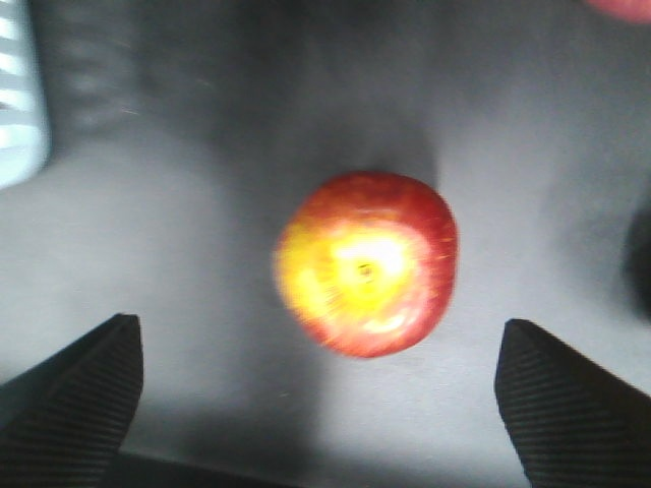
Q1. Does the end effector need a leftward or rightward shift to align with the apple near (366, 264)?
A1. right

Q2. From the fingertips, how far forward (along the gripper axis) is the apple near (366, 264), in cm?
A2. 6.1cm

